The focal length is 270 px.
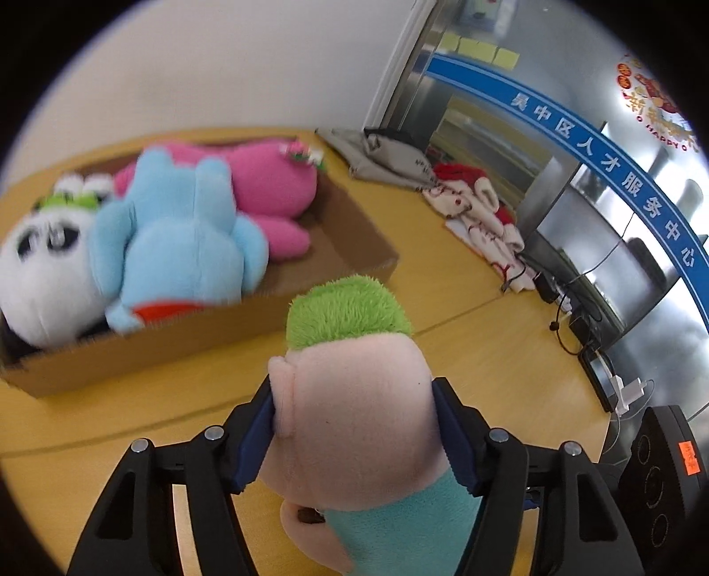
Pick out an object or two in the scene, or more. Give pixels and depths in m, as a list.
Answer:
- pink plush [270,181]: 0.288 m
- red-and-white cloth [479,208]: 0.540 m
- cardboard box [199,336]: 0.193 m
- grey cloth [385,155]: 0.587 m
- plush doll [354,354]: 0.096 m
- blue plush [181,234]: 0.168 m

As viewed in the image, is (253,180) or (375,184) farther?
(375,184)

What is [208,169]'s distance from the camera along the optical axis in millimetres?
214

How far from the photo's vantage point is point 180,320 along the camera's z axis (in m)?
0.159

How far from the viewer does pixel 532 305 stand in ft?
1.578

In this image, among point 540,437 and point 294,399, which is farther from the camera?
point 540,437

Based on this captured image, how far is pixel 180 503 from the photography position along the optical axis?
0.135m

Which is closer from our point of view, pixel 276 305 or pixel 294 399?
pixel 294 399

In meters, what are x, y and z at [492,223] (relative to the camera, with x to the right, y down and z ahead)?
(0.322, -0.196, 0.562)

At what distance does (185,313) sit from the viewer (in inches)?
6.20

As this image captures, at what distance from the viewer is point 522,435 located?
276mm

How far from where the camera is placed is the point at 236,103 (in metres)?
0.561

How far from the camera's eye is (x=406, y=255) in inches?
16.93

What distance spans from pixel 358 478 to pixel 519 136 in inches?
33.36

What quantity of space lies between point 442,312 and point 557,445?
276 mm

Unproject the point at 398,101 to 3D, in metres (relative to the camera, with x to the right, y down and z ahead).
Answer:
(0.154, -0.744, 0.774)

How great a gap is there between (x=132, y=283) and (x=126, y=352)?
53mm

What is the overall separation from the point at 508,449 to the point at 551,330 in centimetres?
53.0
